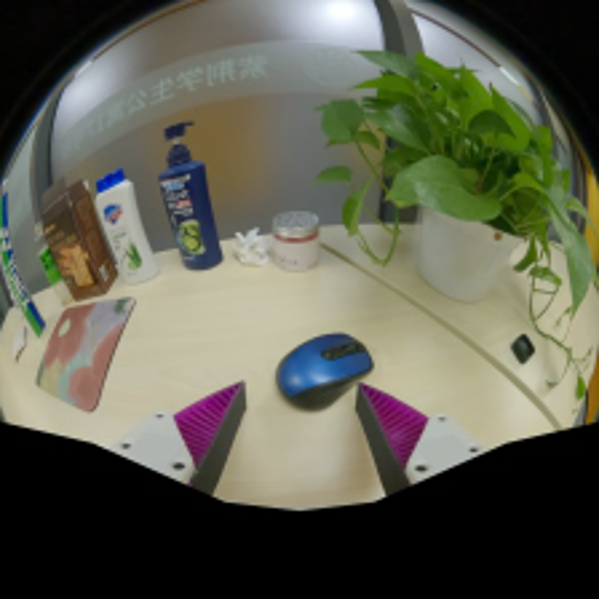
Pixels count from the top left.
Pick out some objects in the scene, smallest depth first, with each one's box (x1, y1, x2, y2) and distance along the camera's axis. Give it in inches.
1. blue computer mouse: [275, 334, 374, 409], 7.4 in
2. white bottle: [96, 168, 160, 283], 9.6 in
3. dark blue pump bottle: [158, 123, 222, 270], 10.3 in
4. pink jar: [273, 211, 321, 273], 12.0 in
5. crumpled white tissue: [233, 227, 270, 265], 14.2 in

